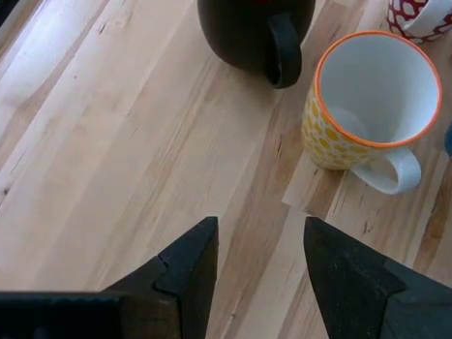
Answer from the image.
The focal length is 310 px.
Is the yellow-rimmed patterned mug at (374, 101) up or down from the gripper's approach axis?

The gripper should go up.

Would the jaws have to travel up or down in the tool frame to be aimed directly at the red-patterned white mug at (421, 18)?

It's up in the gripper's frame.

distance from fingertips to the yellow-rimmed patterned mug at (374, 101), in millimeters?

Looks like 213 mm.

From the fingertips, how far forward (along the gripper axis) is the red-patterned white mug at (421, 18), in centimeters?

It's 19.5 cm.

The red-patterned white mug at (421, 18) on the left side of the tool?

No.

